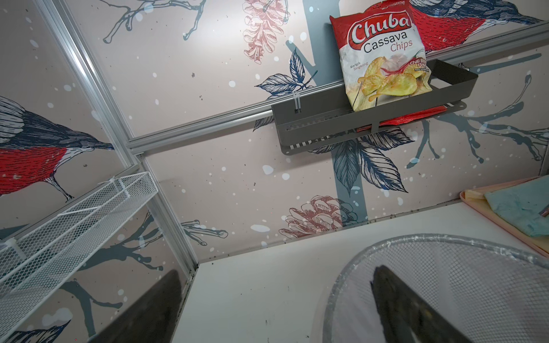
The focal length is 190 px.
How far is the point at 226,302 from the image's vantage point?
1.685ft

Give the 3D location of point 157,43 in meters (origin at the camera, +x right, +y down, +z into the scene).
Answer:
(-0.280, -0.283, 0.467)

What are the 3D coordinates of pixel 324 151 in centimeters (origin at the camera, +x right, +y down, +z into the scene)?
(15.7, -4.7, 58.9)

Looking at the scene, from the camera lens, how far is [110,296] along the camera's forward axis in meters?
0.416

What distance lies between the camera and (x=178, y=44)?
1.549ft

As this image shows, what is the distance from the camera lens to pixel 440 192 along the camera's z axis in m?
0.641

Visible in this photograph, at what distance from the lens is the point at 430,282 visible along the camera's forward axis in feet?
0.760

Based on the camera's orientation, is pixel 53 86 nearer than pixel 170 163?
Yes

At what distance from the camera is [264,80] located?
0.513 metres

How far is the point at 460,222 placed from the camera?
0.544m

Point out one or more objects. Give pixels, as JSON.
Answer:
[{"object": "mesh bin", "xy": [416, 240]}]

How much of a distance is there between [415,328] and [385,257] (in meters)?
0.193

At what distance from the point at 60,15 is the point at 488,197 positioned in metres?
1.152

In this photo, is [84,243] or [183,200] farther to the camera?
[183,200]

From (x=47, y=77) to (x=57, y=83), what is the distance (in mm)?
17

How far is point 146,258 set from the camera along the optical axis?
20.95 inches

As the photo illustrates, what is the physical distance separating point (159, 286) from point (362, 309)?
23.6cm

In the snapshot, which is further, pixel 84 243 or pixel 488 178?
pixel 488 178
